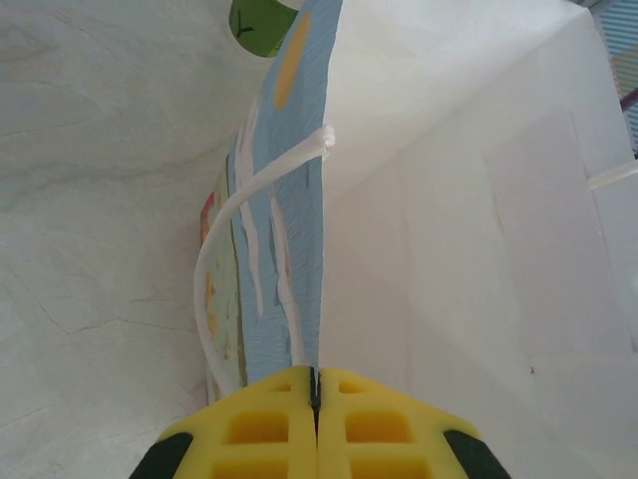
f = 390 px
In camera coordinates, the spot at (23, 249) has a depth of 287 mm.
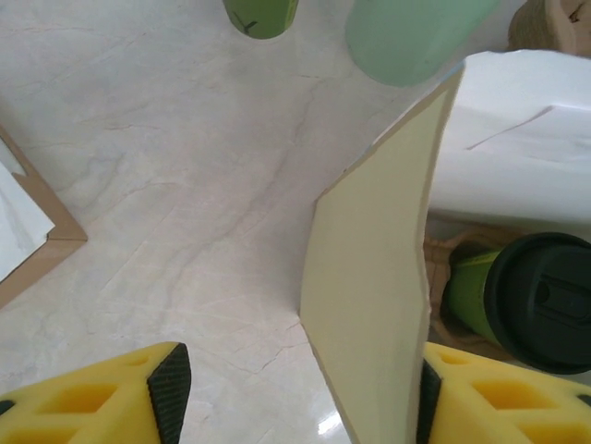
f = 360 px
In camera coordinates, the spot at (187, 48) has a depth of 347 mm.
